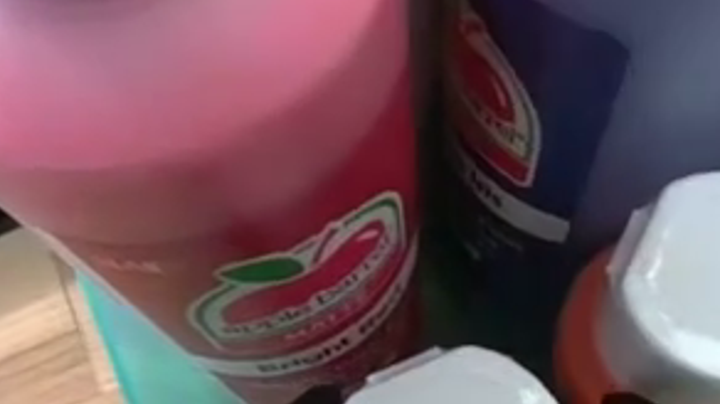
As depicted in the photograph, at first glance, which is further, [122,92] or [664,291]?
[664,291]

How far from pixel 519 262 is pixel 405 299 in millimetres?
23

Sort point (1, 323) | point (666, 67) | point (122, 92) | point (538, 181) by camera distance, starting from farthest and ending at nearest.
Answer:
point (1, 323) → point (538, 181) → point (666, 67) → point (122, 92)

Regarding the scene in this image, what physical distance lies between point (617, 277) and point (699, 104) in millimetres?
22

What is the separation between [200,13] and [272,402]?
0.092 metres

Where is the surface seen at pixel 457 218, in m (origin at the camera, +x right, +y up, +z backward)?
(0.018, -0.003, -0.150)

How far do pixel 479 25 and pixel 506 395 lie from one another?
0.145 ft

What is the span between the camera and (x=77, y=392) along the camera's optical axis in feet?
0.688

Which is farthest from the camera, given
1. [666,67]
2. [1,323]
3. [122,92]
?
[1,323]

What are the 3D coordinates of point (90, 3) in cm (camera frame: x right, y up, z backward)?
(-2.0, 1.5, -6.3)

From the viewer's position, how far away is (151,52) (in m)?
0.064

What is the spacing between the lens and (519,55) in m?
0.096

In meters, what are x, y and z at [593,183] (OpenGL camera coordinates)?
(0.033, 0.002, -0.111)

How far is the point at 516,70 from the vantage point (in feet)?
0.321

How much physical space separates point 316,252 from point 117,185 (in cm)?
2.7

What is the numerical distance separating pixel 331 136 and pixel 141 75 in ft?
0.058

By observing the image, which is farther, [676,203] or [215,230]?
[676,203]

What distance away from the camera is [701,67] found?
0.283ft

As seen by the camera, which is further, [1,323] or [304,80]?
[1,323]

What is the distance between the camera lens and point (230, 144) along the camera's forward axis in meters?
0.067

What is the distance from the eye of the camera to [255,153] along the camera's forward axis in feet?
0.226

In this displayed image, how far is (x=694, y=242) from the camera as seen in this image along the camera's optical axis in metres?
0.094

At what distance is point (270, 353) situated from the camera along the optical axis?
111mm
